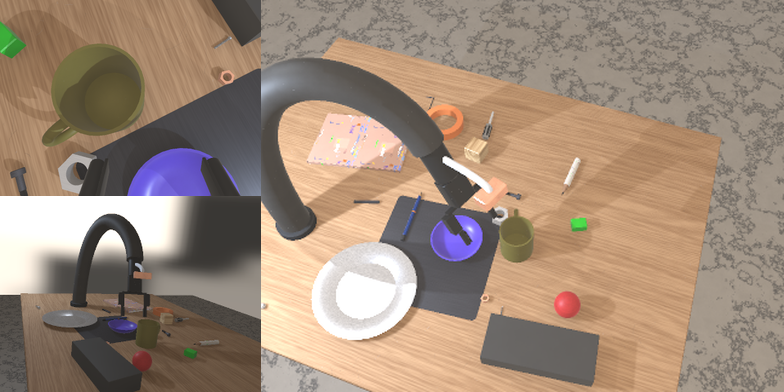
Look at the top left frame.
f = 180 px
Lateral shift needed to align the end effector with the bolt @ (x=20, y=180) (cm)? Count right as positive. -14.9
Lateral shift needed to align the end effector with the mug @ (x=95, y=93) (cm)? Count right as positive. -6.7
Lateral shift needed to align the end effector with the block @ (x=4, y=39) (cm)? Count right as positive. -17.7
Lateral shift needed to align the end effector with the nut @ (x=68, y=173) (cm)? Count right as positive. -9.3
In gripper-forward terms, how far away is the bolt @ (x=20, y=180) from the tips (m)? 0.049
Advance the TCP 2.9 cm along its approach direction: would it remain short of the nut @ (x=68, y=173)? yes
